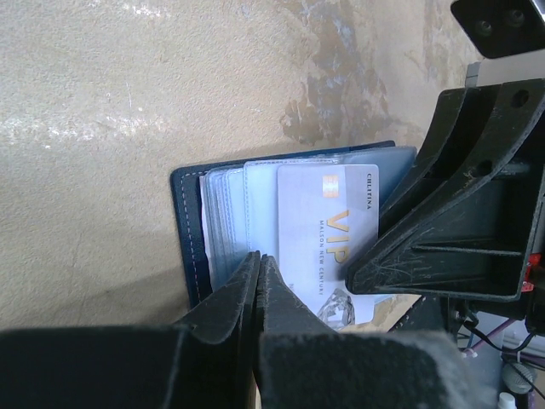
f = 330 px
What's the depth of the spot at x=335, y=58 in this frame? A rough figure will do. Reply in plain English. Answer: The camera is separated from the spot at x=335, y=58 by 21 centimeters.
Farther one, the spot at x=400, y=253 or the spot at x=306, y=16? Reply in plain English. Answer: Depth comparison of the spot at x=400, y=253 and the spot at x=306, y=16: the farther is the spot at x=306, y=16.
Which one is less deep in the scene, the spot at x=62, y=252 or the spot at x=192, y=266? Reply in plain English. Answer: Of the two, the spot at x=62, y=252 and the spot at x=192, y=266, the one nearest the camera is the spot at x=62, y=252.
